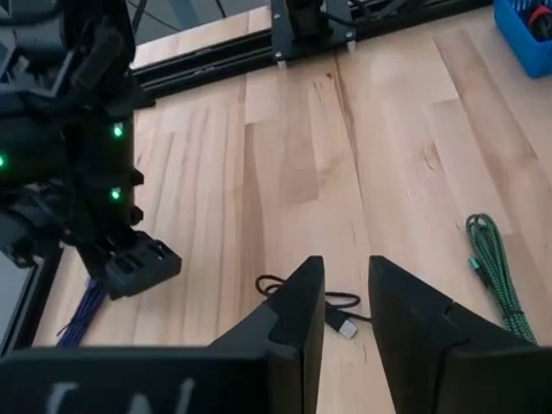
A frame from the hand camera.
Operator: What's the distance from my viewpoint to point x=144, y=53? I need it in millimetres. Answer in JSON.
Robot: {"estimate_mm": 717}
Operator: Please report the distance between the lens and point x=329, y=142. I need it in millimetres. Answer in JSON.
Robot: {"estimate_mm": 459}
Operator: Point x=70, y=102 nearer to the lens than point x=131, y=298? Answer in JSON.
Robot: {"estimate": true}
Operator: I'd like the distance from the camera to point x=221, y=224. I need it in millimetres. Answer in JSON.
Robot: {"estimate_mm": 445}
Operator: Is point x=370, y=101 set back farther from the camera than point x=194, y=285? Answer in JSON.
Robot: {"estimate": true}
